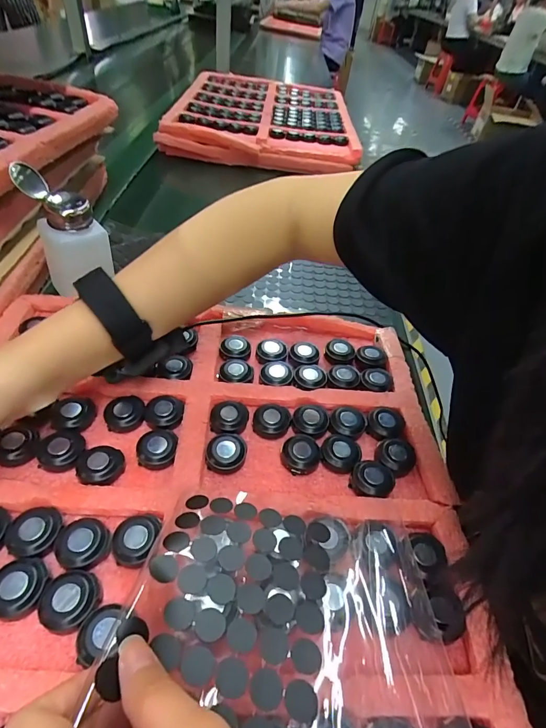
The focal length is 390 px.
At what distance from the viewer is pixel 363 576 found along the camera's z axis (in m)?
0.235

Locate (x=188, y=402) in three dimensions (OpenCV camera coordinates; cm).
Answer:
(-6.9, 3.2, 31.4)

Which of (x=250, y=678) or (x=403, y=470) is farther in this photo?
(x=403, y=470)

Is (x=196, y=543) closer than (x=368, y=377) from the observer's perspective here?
Yes

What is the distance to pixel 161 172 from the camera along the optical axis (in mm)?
778

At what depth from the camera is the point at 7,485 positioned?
25.0 centimetres

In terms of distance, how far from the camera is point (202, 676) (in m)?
0.156

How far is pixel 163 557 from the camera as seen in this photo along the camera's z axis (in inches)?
7.49

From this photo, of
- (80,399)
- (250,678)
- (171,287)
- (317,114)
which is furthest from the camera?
(317,114)

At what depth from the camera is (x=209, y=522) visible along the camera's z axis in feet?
0.706

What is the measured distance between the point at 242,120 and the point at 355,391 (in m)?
0.749

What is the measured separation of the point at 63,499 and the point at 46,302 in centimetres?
21.5

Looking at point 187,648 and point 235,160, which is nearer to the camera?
point 187,648

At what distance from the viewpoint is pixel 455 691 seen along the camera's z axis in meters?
0.201

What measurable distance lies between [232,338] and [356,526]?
19.8cm

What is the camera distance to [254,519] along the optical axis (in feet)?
0.730

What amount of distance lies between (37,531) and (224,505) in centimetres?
11.4

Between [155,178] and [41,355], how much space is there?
0.679 meters

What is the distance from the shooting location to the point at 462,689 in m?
0.201

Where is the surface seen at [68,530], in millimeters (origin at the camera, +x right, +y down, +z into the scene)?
(-125, 102, 237)

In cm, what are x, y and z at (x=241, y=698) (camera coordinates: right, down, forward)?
(-1.2, 13.2, 15.2)

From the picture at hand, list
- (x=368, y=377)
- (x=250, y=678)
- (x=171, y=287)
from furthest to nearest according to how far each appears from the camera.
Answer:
(x=368, y=377) → (x=171, y=287) → (x=250, y=678)

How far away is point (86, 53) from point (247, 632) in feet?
5.803
